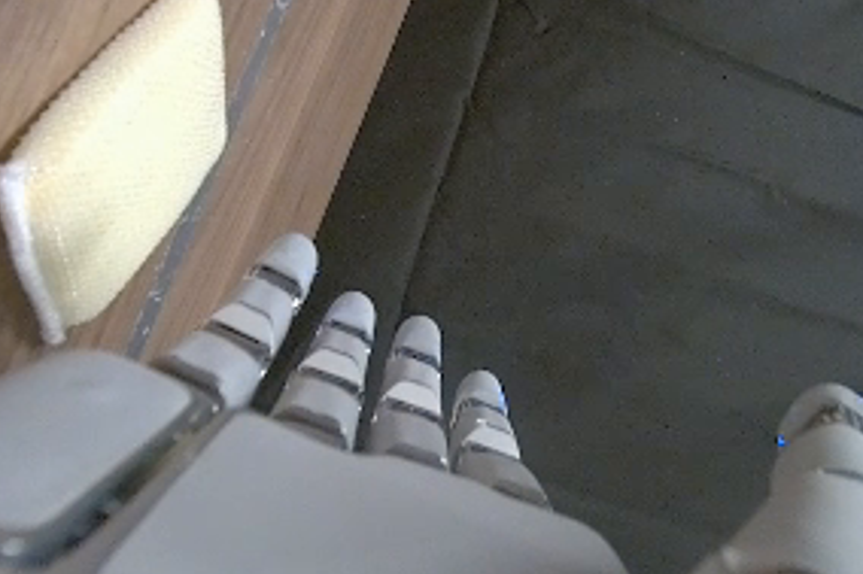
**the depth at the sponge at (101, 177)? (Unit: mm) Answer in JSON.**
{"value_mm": 202}

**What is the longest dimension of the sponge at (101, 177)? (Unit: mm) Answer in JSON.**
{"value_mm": 101}

